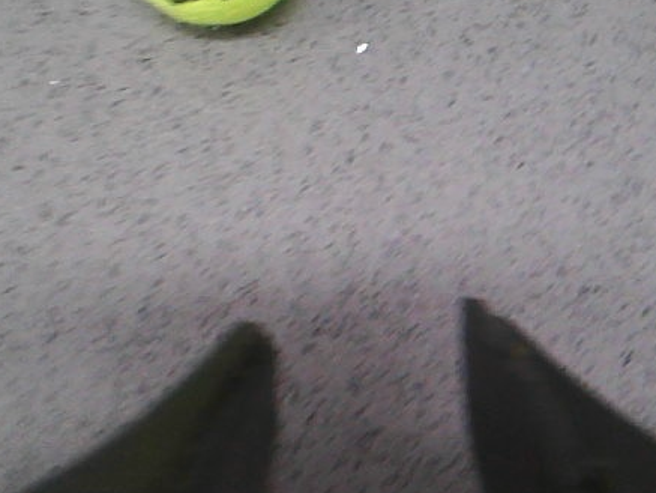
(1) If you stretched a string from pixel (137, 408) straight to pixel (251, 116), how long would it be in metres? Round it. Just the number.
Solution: 0.11
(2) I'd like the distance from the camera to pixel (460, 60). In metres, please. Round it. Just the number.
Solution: 0.29
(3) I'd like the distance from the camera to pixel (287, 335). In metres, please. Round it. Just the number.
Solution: 0.25
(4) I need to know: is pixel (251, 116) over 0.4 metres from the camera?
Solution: no
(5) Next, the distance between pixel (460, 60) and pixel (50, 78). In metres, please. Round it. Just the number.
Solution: 0.16
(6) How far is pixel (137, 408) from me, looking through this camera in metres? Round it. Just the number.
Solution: 0.24
